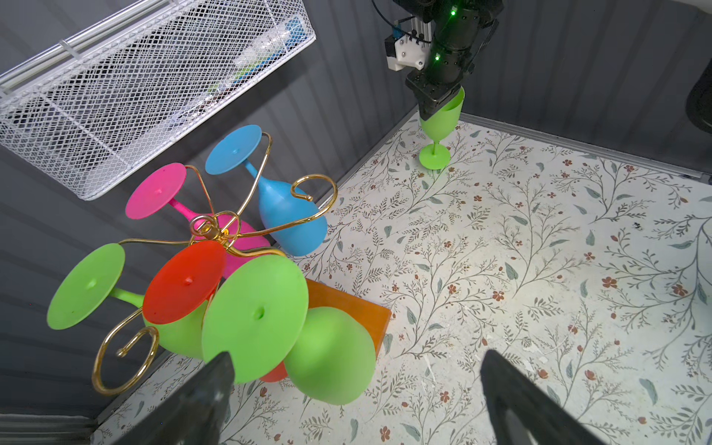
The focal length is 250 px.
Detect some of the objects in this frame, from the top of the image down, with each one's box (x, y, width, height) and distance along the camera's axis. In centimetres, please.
1. white wire mesh basket: [0, 0, 316, 200], 27.9 cm
2. pink wine glass: [125, 163, 145, 115], 28.5 cm

